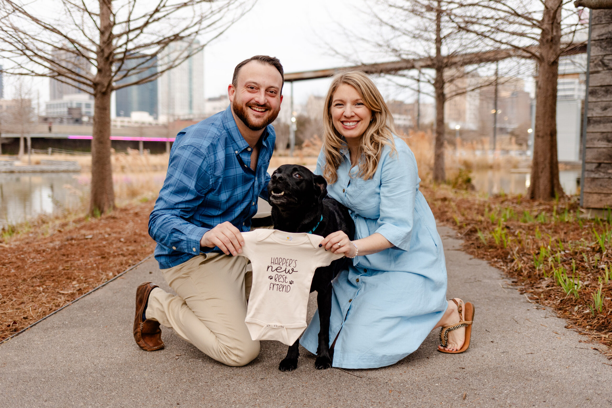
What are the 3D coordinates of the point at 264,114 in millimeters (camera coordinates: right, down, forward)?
(-259, -563, 2551)

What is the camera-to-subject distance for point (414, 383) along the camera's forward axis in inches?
81.0

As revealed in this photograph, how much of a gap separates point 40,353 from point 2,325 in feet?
1.96

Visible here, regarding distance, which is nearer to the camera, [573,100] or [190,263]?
[190,263]

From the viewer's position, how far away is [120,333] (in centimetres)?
273

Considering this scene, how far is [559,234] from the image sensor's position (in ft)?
14.8

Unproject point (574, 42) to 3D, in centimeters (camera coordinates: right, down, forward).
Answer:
(453, -272, 685)

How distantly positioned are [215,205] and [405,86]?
9087mm

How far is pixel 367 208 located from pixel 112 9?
548cm

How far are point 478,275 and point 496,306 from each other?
2.64 ft

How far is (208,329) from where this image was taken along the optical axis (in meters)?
2.35

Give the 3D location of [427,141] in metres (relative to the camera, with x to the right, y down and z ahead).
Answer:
(3.72, -1.90, 12.42)

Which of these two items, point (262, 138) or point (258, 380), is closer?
point (258, 380)

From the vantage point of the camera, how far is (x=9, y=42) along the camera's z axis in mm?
5137

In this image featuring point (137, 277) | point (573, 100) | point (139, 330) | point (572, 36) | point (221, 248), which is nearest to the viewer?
point (221, 248)

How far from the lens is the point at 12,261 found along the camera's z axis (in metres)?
4.20

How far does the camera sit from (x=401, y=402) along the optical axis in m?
1.88

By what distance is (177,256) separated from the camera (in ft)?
8.37

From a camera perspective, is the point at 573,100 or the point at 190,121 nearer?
the point at 573,100

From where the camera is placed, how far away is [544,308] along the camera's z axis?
10.00ft

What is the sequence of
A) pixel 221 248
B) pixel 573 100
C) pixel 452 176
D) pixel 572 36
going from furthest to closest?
pixel 573 100
pixel 452 176
pixel 572 36
pixel 221 248

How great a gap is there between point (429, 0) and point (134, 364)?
6.19m

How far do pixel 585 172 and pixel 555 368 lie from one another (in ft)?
13.9
